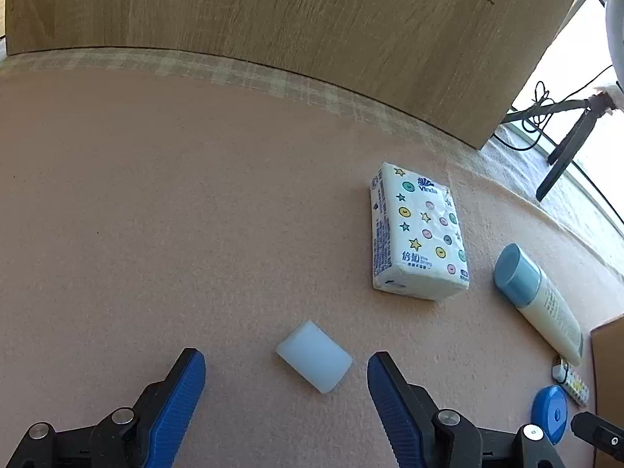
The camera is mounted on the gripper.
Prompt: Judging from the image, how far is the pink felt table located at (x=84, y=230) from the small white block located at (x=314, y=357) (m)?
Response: approx. 0.130 m

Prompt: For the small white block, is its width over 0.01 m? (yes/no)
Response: yes

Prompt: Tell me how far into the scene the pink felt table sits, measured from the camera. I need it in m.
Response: approx. 0.135 m

